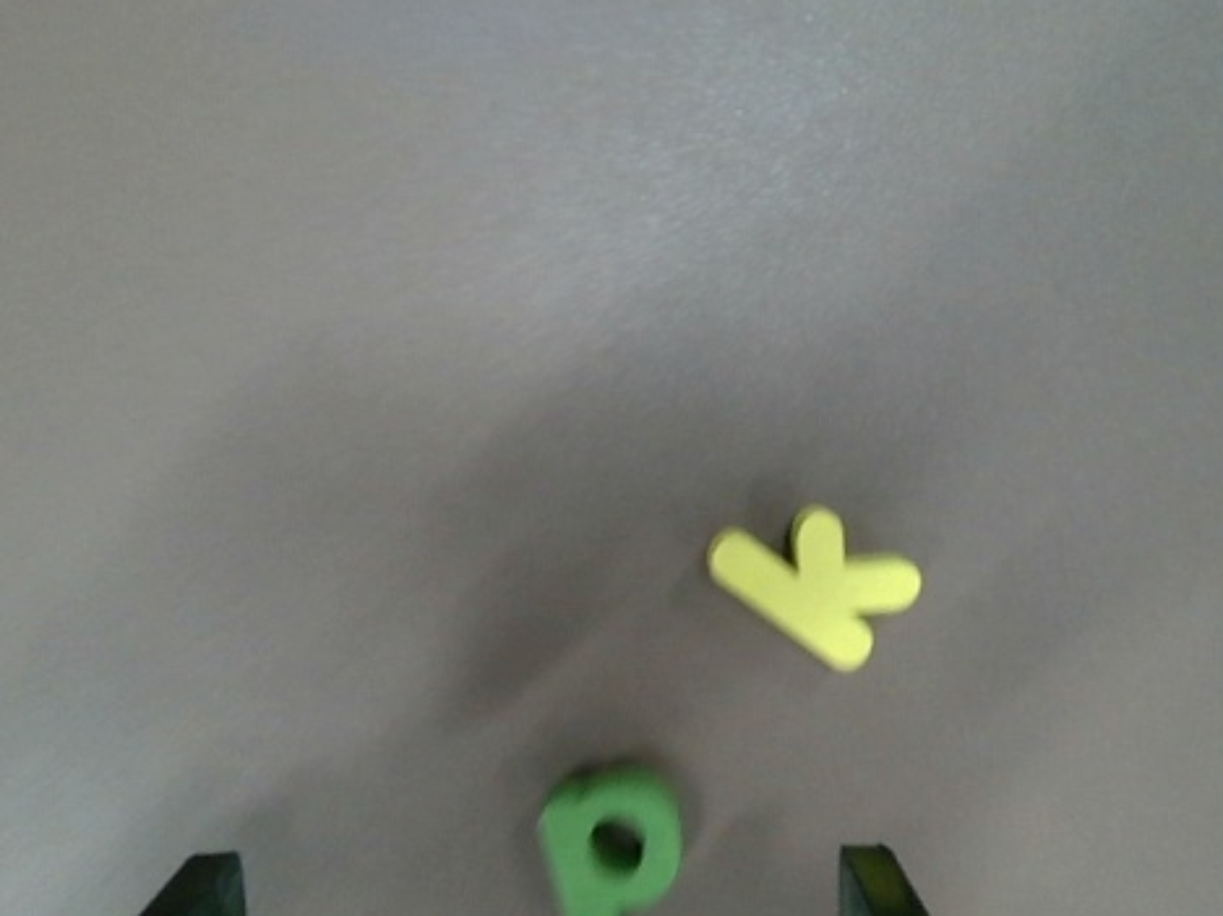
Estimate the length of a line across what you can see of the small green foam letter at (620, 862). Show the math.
Actual size ≈ 2.5 cm
Endpoints: (551, 880), (682, 846)
Size in pixels = sqrt((682 - 551)^2 + (880 - 846)^2) = 135 px
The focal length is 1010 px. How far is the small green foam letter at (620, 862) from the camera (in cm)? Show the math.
Distance from the camera = focal length * actual size / size in pixels = 1010 * 2.5 / 135 = 18.7 cm
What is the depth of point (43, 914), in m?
0.19
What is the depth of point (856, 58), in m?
0.17
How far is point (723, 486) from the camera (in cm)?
18.3
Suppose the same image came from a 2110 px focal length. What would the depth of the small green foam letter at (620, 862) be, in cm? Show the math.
Distance from the camera = focal length * actual size / size in pixels = 2110 * 2.5 / 135 = 39.1 cm
